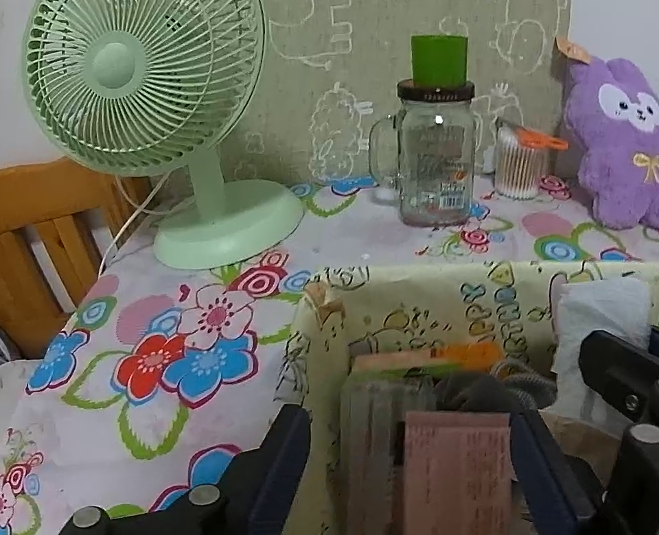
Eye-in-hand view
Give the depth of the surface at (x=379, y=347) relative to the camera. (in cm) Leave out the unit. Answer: 20.5
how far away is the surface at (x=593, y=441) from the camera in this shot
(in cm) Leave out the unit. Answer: 11.0
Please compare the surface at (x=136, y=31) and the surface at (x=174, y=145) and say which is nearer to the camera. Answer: surface at (x=136, y=31)
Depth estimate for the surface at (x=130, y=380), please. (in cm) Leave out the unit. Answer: 28.9
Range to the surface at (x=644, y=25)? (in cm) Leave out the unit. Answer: 36.5
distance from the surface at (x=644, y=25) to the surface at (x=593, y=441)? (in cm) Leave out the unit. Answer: 55.1
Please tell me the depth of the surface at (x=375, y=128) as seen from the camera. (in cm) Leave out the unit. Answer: 49.8
